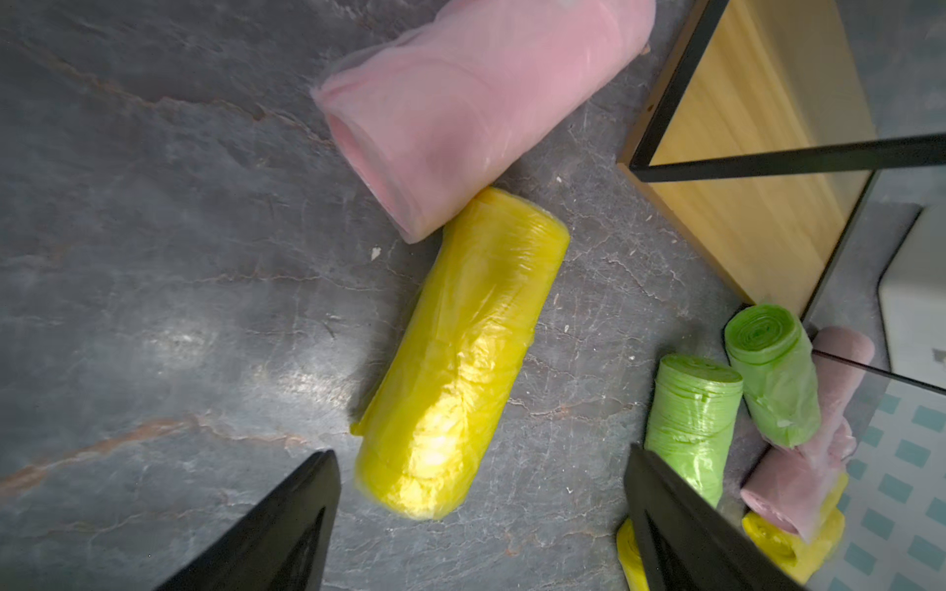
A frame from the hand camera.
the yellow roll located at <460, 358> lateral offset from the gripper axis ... 7 millimetres left
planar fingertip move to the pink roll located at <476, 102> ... 0 millimetres left / 90 millimetres up
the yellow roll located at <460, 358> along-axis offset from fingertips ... 44 millimetres
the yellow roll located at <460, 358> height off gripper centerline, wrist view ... 4 millimetres up
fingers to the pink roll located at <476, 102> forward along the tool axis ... 64 millimetres
